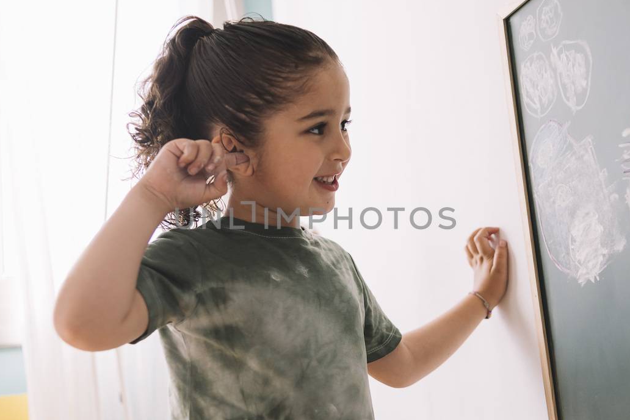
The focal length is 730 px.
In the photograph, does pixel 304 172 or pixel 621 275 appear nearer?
pixel 621 275

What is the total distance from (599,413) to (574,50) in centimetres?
36

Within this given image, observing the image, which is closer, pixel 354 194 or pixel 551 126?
pixel 551 126

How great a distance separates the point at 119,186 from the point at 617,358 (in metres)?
1.27

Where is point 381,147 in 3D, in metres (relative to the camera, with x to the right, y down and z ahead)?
(0.12, -0.11, 1.28)

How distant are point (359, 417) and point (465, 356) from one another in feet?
0.79

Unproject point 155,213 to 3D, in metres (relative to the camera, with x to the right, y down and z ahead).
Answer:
(-0.16, 0.00, 0.74)

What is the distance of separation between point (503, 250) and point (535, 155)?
0.48 ft

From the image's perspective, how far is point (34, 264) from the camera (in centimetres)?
159

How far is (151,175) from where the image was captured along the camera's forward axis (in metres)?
0.76

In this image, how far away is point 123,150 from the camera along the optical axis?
5.67 feet

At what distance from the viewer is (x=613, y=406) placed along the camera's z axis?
69 cm

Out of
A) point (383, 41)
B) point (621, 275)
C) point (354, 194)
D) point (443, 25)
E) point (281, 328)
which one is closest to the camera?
point (621, 275)

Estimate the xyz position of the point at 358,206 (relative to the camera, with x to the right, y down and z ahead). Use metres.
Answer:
(0.09, -0.01, 1.44)

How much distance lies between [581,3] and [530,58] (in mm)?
108

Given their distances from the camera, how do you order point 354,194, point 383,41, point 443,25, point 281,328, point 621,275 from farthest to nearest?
1. point 354,194
2. point 383,41
3. point 443,25
4. point 281,328
5. point 621,275

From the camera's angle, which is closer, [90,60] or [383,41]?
[383,41]

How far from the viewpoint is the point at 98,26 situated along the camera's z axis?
1.72 m

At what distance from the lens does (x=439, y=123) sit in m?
1.03

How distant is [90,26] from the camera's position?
1.72 m

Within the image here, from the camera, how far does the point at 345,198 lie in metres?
1.54

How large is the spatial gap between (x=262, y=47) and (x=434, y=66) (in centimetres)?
29

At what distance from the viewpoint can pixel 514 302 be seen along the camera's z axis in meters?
0.89
